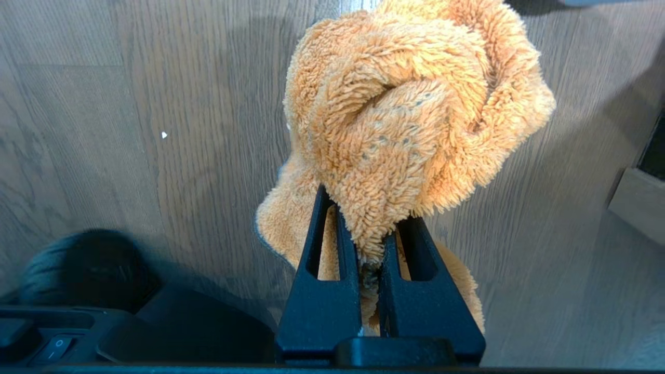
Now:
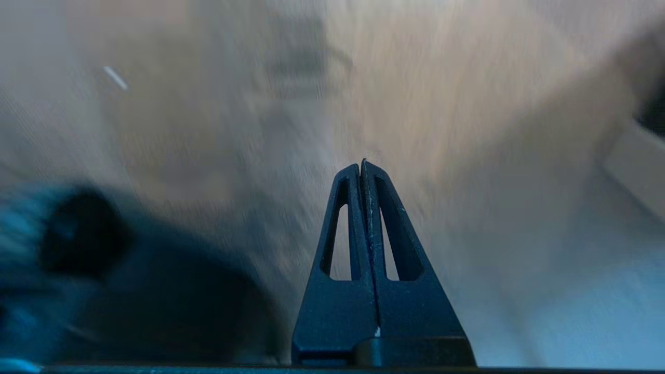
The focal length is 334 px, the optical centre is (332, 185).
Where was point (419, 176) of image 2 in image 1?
[434, 224]
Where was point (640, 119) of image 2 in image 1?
[638, 164]
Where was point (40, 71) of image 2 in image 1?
[104, 133]
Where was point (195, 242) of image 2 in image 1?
[217, 293]
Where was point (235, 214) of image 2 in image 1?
[258, 264]
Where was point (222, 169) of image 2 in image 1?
[248, 219]
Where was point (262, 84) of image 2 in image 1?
[289, 141]
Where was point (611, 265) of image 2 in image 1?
[650, 323]
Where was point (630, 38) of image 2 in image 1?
[615, 94]
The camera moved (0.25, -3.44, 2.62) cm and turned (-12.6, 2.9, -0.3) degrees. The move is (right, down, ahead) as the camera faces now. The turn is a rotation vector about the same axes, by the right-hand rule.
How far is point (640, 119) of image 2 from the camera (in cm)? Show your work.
In image 1: (638, 164)
Lens distortion: too large to triangulate
Depth by eye ≈ 38.8 cm
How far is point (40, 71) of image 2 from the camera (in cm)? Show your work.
In image 1: (104, 133)
Lens distortion: small
Corrected for the turn = (104, 133) rotated by (12.6, -2.9, 0.3) degrees = (63, 49)
Shift in x = 63 - 40 = 23 px
Pixels from centre = 63 - 332 = -269 px
Depth = (focal length × move right - pixels from centre × move ahead) / shift = (334 × 0.25 - (-269) × 2.62) / 23 = (83.5 - (-704.78)) / 23 = 788.28 / 23 = 34.3 cm
